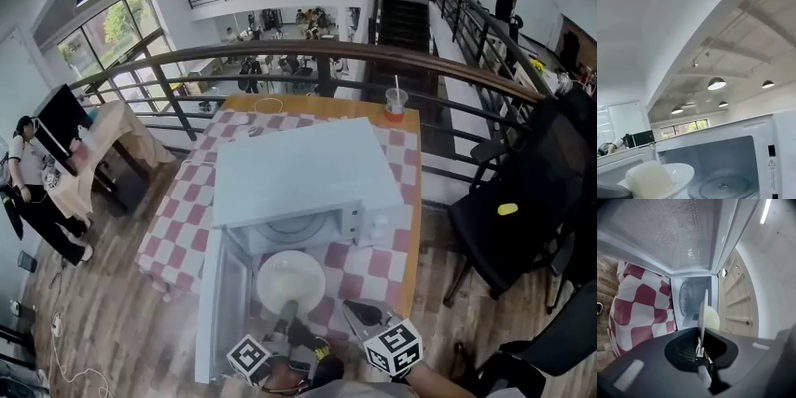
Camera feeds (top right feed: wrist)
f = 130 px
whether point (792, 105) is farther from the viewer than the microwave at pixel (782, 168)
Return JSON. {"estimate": true}
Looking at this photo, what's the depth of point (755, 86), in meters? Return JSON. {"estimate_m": 5.62}
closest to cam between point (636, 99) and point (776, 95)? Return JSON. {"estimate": "point (636, 99)"}
